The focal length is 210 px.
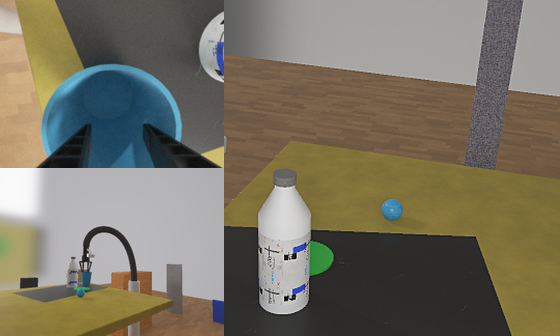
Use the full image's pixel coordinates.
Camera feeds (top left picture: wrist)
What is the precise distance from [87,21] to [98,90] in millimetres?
66

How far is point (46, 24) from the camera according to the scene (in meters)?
0.189

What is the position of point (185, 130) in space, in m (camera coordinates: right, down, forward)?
(0.077, 0.049, 0.217)

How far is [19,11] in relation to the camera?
0.610ft

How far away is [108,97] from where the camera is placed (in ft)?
0.661

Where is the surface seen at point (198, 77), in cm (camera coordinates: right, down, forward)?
(8.4, -0.6, 20.6)

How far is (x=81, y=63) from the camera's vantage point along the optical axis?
198 millimetres

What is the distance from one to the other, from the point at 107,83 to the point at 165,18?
3.15 inches

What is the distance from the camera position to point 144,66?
201 millimetres

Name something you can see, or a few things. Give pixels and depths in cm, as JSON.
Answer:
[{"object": "cup", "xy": [111, 123], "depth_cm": 19.8}]

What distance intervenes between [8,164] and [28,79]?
0.537 metres

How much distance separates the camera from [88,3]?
7.38 inches

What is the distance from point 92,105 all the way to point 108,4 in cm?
9.5

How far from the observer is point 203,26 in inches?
7.74

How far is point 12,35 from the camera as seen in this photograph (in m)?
1.019
